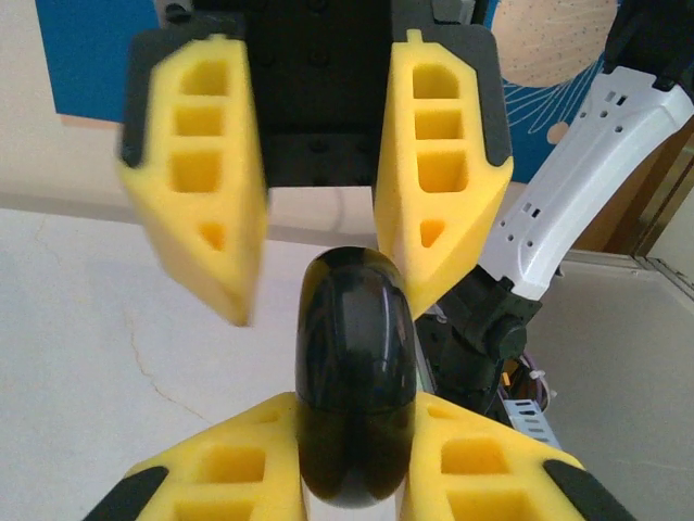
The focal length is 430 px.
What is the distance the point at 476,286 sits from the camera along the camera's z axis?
0.395 meters

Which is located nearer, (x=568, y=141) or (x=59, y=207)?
(x=568, y=141)

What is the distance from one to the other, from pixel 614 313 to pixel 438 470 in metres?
0.723

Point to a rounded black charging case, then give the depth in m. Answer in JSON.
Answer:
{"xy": [357, 380], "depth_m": 0.063}

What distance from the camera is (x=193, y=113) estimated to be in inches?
3.71

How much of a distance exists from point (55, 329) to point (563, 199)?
50.1 cm

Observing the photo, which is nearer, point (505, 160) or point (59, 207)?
point (505, 160)

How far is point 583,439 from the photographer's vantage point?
17.50 inches

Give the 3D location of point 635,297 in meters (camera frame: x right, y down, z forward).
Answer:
(0.485, 0.063, 0.708)

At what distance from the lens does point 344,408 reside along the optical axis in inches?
2.46

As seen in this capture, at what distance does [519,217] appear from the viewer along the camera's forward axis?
377 millimetres

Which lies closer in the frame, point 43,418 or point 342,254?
point 342,254

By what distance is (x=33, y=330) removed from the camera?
1.418ft

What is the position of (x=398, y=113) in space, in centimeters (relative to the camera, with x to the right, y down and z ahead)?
(1.1, -3.3, 9.5)

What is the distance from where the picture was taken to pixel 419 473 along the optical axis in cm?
6.0

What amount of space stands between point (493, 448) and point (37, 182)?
0.762 m

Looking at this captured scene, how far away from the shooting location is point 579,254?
0.799m

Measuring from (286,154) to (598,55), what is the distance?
64.6 centimetres
